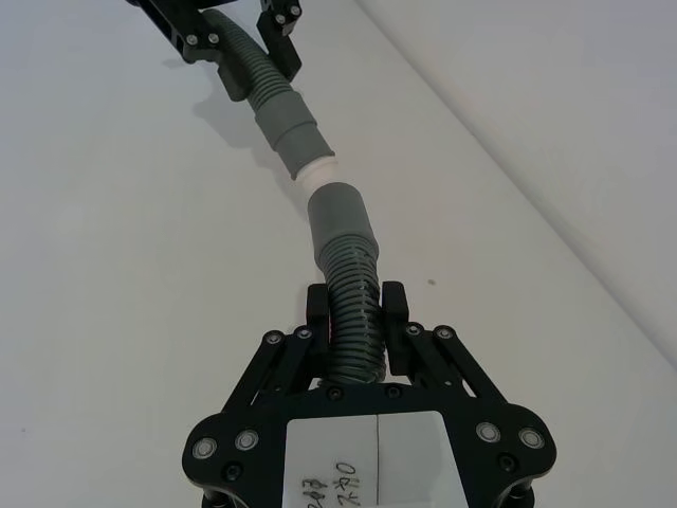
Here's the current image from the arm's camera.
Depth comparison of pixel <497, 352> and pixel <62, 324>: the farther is pixel <497, 352>.
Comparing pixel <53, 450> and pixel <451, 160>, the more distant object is pixel <451, 160>.
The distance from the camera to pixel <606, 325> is 0.290 m.
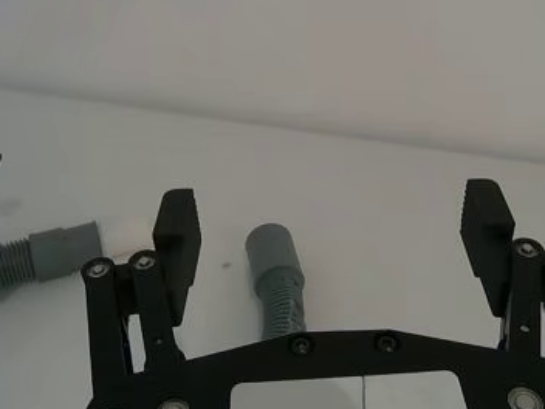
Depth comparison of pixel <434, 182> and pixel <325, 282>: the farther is pixel <434, 182>.
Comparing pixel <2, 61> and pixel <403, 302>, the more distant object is pixel <2, 61>.
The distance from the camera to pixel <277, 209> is 0.383 m.
